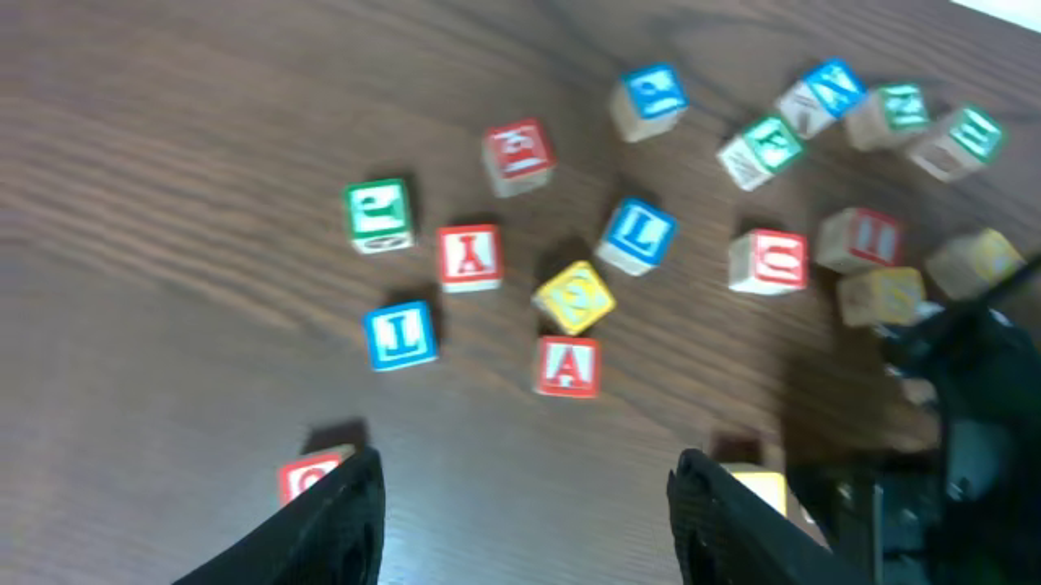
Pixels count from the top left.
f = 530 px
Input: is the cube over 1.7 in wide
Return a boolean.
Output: false
